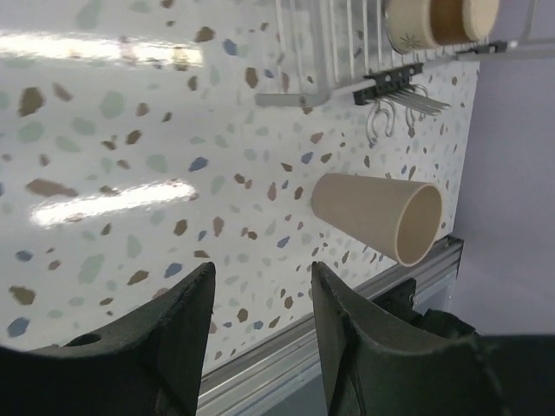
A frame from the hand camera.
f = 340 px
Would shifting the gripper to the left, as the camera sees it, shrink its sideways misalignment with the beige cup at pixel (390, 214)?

No

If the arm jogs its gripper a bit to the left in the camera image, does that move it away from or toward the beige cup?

Away from

